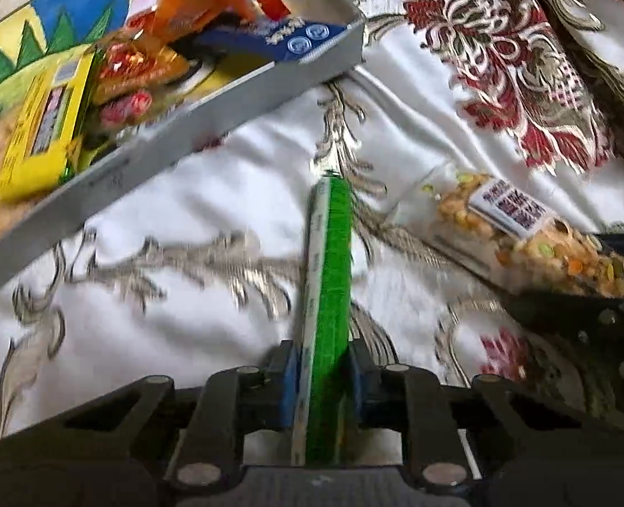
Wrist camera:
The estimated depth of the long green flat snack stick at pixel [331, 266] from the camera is 16.6 centimeters.
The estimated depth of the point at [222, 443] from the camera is 6.7 centimeters.
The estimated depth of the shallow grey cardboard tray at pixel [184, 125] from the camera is 19.0 centimeters.
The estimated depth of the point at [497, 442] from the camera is 6.8 centimeters.
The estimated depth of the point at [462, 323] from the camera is 16.4 centimeters.
